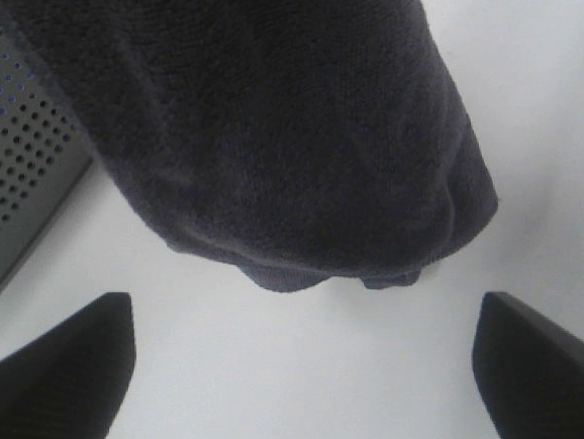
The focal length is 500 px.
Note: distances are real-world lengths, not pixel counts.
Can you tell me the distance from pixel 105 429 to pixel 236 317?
0.223m

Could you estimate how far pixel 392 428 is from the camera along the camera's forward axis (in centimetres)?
26.8

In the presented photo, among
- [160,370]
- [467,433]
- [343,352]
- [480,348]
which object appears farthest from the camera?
[160,370]

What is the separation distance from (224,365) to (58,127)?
23.8 centimetres

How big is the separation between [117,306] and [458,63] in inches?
12.10

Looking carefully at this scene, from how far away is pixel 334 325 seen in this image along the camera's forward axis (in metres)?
0.302

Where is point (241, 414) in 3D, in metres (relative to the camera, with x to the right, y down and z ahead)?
(-0.029, 0.113, 0.303)

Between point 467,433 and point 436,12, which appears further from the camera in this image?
point 436,12

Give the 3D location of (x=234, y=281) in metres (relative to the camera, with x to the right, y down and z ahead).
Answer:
(-0.038, 0.041, 0.342)

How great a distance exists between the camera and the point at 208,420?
0.310 meters

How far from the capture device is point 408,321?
0.286 m

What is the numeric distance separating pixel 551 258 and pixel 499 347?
18.8cm

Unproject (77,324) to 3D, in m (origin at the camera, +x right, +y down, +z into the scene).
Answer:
(-0.041, 0.020, 0.100)

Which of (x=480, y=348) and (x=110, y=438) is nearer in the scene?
(x=480, y=348)

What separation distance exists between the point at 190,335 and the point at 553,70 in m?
0.288

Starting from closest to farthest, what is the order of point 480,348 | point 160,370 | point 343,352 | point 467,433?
point 480,348 < point 467,433 < point 343,352 < point 160,370

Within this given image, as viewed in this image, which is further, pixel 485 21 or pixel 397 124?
pixel 485 21

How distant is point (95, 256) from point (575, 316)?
1.087 feet

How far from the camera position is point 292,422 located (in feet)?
0.949

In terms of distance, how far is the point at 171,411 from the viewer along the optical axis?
0.322 meters

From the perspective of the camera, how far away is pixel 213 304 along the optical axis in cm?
34.1

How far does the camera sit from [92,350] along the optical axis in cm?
9.9

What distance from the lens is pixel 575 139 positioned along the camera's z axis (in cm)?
29.1
